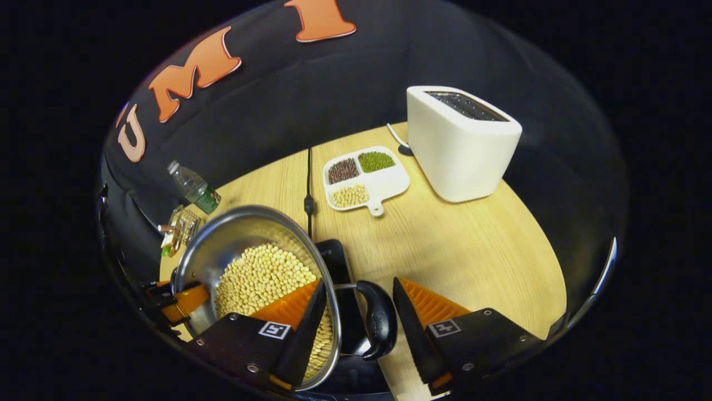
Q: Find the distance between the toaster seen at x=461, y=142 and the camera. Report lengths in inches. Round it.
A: 7 inches
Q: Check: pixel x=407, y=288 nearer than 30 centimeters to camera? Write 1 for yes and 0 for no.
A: 1
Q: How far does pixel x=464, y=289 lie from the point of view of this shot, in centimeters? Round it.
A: 19 centimeters
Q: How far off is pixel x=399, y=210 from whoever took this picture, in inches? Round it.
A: 12 inches
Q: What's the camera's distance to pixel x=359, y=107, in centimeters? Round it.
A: 46 centimeters
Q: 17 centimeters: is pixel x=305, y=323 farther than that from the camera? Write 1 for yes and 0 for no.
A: 0
